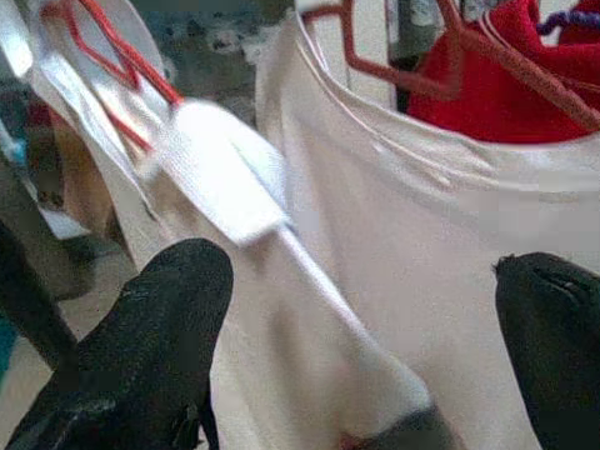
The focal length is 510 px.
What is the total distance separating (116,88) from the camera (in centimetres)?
25.4

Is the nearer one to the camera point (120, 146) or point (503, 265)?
point (503, 265)

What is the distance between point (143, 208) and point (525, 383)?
0.220m

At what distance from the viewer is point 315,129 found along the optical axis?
0.289m

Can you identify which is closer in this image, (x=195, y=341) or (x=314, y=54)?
(x=195, y=341)

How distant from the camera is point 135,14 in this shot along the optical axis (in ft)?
0.821

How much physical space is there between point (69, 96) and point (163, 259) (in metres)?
0.202

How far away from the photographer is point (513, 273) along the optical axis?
0.307 ft

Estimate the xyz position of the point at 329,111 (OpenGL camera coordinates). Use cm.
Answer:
(1.6, 6.1, -27.5)

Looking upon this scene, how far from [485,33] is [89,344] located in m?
0.261

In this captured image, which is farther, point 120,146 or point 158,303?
point 120,146

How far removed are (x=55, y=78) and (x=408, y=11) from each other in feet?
2.282

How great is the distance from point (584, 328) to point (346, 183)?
0.221 meters

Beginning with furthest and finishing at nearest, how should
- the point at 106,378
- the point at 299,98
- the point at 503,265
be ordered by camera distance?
the point at 299,98 > the point at 503,265 > the point at 106,378

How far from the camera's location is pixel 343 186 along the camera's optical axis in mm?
291

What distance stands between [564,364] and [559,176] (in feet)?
0.494

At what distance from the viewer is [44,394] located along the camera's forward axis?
6.2cm

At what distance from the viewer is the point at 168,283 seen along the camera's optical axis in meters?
0.081

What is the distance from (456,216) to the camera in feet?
0.795

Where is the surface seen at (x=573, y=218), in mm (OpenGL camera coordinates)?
(114, 3, -207)

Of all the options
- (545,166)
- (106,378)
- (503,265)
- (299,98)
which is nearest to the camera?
(106,378)

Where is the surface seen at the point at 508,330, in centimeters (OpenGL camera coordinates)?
(4.0, -2.1, -9.6)

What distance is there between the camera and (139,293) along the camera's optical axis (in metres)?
0.078
